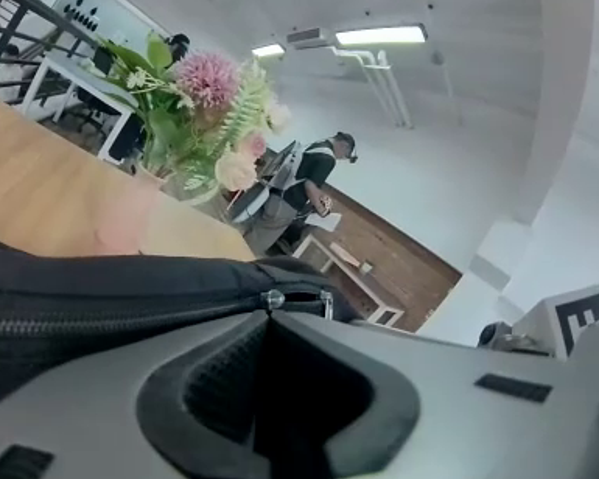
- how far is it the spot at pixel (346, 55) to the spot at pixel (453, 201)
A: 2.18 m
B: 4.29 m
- A
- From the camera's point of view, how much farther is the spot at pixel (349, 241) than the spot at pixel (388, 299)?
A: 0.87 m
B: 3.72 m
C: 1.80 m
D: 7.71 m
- A
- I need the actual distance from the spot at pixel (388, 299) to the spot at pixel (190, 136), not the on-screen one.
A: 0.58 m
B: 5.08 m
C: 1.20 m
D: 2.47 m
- D
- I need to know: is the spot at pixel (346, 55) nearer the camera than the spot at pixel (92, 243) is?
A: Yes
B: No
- B
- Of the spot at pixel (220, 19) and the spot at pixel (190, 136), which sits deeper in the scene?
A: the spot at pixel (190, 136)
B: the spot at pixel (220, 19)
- B
